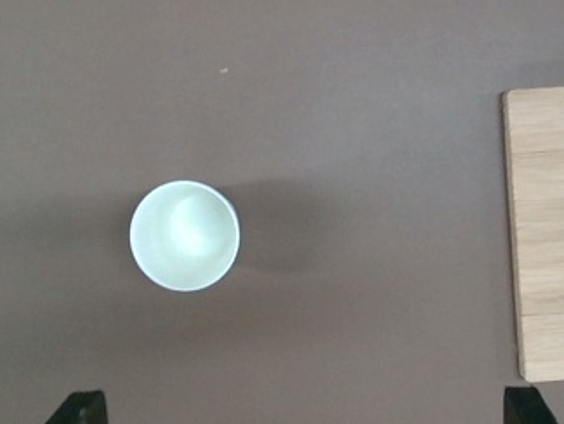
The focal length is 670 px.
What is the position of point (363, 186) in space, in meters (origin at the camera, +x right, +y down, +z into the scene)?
(0.068, -0.021, 0.549)

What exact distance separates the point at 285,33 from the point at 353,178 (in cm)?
13.1

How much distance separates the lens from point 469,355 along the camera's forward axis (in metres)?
0.553

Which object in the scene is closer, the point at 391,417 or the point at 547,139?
the point at 547,139

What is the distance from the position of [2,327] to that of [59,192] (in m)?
0.119

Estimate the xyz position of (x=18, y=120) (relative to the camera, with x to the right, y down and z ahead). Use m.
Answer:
(-0.213, -0.075, 0.565)

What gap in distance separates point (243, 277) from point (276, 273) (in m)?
0.027

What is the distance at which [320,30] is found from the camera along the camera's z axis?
54.2 cm

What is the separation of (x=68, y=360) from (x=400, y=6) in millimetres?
397

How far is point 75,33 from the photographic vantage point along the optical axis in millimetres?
556

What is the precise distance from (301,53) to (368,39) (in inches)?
2.24

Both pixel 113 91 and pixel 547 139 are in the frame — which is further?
pixel 113 91

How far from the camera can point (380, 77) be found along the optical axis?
541 millimetres

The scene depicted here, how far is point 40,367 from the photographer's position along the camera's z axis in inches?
22.76

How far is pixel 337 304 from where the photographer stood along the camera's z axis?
0.558m

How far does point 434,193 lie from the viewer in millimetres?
545

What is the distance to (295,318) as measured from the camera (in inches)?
22.09

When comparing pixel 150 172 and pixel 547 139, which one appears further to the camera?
pixel 150 172

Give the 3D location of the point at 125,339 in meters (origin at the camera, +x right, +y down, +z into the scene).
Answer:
(-0.125, 0.103, 0.572)

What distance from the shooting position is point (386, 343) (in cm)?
55.7

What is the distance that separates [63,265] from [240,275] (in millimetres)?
144
